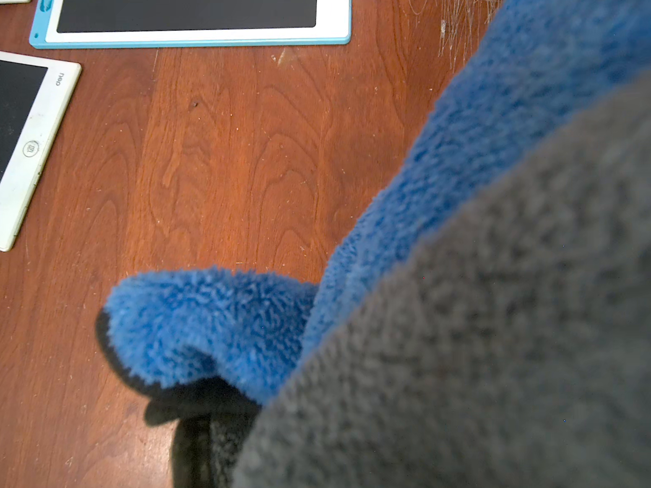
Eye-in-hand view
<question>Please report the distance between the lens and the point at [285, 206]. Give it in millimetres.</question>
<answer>I'd say 213 mm.</answer>
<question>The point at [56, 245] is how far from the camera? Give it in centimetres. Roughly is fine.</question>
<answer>That's 21 cm.</answer>
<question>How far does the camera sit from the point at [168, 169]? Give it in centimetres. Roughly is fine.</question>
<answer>Estimated at 22 cm.</answer>
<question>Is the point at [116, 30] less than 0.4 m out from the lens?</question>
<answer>yes</answer>
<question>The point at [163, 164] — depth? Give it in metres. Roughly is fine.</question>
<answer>The depth is 0.22 m.</answer>
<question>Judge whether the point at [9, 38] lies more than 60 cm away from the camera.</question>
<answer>no</answer>
